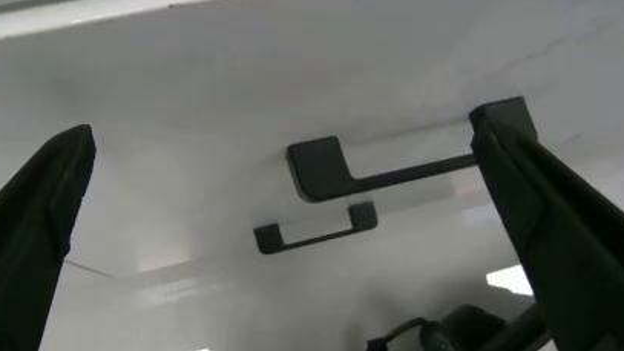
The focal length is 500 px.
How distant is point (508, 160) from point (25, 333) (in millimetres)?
107

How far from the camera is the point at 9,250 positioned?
82 mm

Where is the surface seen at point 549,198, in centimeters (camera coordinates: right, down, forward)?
(4.6, 0.5, 10.5)

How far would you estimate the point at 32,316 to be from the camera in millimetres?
88

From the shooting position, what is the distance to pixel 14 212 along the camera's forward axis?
0.090m

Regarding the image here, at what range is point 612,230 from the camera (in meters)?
0.098

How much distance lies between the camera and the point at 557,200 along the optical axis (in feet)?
0.341

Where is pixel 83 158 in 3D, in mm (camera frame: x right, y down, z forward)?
(-55, -4, 116)

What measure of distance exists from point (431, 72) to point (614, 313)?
0.106 meters

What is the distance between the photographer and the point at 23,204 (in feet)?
0.304

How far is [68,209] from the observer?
0.105 m

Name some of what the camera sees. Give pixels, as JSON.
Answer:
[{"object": "handle", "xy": [391, 178]}]

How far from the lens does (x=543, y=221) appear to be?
0.353 feet
